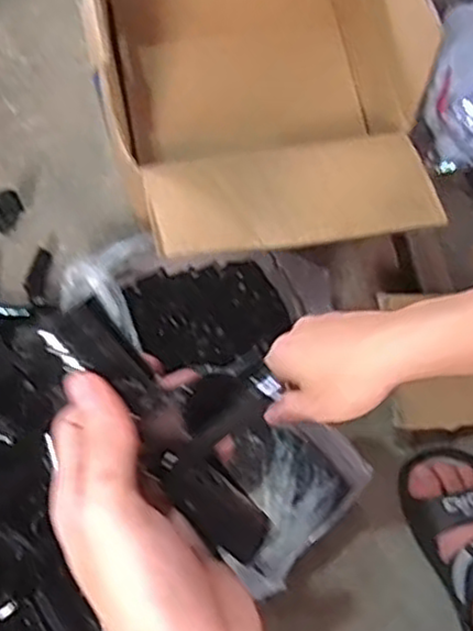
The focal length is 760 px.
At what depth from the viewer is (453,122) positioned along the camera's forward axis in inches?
32.82

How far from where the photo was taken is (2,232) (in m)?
0.862

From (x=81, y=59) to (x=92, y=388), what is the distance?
740mm

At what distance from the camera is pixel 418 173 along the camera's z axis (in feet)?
2.389

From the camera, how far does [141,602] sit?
0.264m

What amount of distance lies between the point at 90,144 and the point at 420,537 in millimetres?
572

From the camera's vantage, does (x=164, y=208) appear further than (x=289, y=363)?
Yes

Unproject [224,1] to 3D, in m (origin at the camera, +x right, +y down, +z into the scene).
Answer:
(-0.014, -0.367, 0.925)

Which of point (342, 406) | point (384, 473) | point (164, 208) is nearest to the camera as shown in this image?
point (342, 406)

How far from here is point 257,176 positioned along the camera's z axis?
2.415ft

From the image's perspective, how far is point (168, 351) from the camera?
0.798 metres

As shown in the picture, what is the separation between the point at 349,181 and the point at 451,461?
0.981 feet

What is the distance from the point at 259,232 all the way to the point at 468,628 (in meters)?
0.430

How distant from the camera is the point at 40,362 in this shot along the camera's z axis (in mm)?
833

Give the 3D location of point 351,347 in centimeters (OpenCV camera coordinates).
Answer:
(7.4, 2.2, 49.4)

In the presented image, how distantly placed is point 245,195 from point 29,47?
418 mm

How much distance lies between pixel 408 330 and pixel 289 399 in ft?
0.355

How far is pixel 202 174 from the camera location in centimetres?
73.4

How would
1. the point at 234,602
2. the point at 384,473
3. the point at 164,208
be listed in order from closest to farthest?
the point at 234,602
the point at 164,208
the point at 384,473

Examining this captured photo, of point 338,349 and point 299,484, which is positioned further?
point 299,484

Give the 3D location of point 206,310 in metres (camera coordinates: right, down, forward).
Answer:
(-0.033, -0.004, 0.823)

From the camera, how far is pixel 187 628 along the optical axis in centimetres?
26.6

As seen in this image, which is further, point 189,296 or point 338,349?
point 189,296
